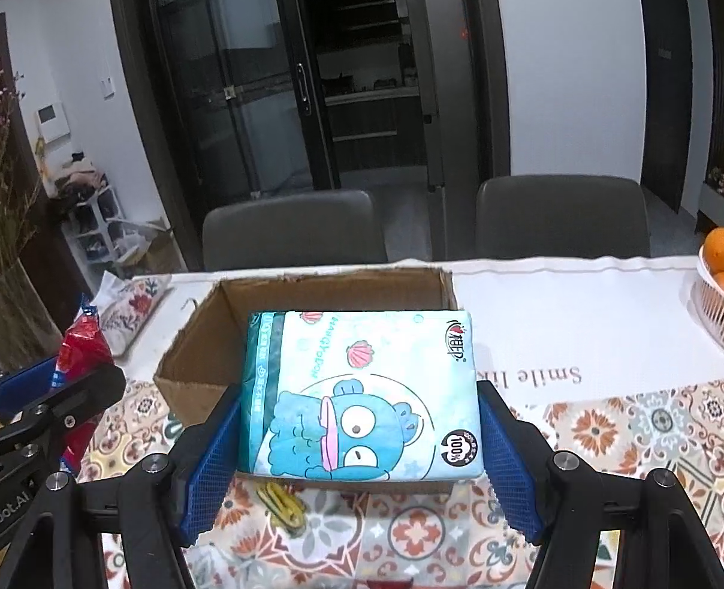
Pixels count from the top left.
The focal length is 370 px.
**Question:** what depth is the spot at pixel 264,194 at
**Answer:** 1.62 metres.

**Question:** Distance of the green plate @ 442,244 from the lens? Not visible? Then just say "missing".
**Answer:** missing

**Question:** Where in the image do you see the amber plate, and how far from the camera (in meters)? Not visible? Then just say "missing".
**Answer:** missing

